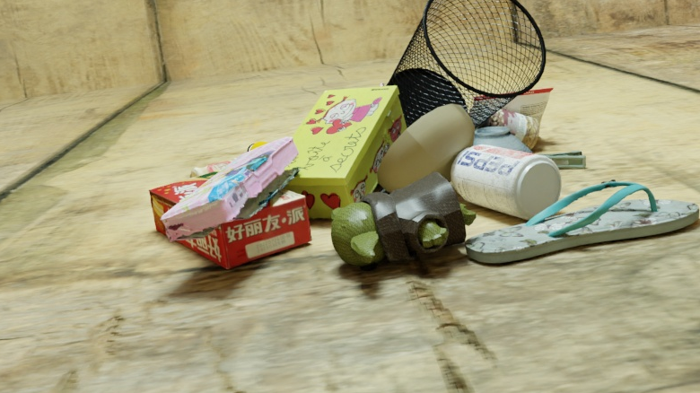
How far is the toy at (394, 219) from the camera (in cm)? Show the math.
Endpoints: (338, 255), (473, 212)
Real size ≈ 15.2 cm
Size in pixels = √((473 - 338)² + (255 - 212)²) = 142 px
Focal length ≈ 820 px
Distance from the camera = focal length × real size / size in pixels = 820 × 15.2 / 142 = 87.8 cm
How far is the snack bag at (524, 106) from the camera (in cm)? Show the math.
Endpoints: (501, 107), (541, 121)
Real size ≈ 6.9 cm
Size in pixels = √((541 - 501)² + (121 - 107)²) = 42 px
Distance from the camera = focal length × real size / size in pixels = 820 × 6.9 / 42 = 134.7 cm
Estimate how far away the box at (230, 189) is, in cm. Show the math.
Endpoints: (161, 219), (297, 153)
Real size ≈ 17.2 cm
Size in pixels = √((297 - 161)² + (219 - 153)²) = 151 px
Distance from the camera = focal length × real size / size in pixels = 820 × 17.2 / 151 = 93.4 cm
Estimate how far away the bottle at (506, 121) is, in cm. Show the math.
Endpoints: (476, 129), (537, 139)
Real size ≈ 9.9 cm
Size in pixels = √((537 - 476)² + (139 - 129)²) = 62 px
Distance from the camera = focal length × real size / size in pixels = 820 × 9.9 / 62 = 130.9 cm
